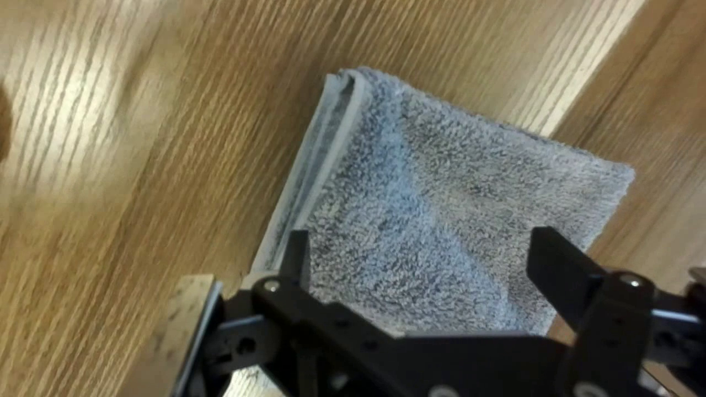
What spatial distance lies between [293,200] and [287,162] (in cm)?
2.0

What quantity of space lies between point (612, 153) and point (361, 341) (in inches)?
9.05

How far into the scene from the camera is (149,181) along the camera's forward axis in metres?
0.20

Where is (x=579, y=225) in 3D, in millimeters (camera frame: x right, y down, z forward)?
(134, 16, 240)

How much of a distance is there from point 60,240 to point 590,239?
293 millimetres

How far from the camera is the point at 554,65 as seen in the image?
0.22 meters

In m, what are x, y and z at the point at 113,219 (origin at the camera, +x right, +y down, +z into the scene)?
(-0.121, 0.010, 0.203)

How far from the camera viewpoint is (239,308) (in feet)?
0.37

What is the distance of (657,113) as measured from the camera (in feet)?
0.79

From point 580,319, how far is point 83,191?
0.22 metres

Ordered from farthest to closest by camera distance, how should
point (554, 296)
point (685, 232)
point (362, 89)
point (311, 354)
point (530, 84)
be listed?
point (685, 232)
point (530, 84)
point (362, 89)
point (554, 296)
point (311, 354)

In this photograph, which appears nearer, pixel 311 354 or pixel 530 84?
pixel 311 354

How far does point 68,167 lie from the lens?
0.619 feet

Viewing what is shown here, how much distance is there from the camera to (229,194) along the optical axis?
21.1cm

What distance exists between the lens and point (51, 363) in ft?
0.75

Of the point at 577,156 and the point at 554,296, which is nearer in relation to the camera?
the point at 554,296

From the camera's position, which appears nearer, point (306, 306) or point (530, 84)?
point (306, 306)

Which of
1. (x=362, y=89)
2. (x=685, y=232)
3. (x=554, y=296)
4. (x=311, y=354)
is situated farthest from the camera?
(x=685, y=232)

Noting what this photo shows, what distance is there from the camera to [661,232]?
277mm

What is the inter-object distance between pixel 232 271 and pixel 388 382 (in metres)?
0.17

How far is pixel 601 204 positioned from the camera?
0.24 meters

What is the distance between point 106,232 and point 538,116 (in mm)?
238

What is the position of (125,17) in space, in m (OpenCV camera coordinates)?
(-0.096, -0.077, 0.170)
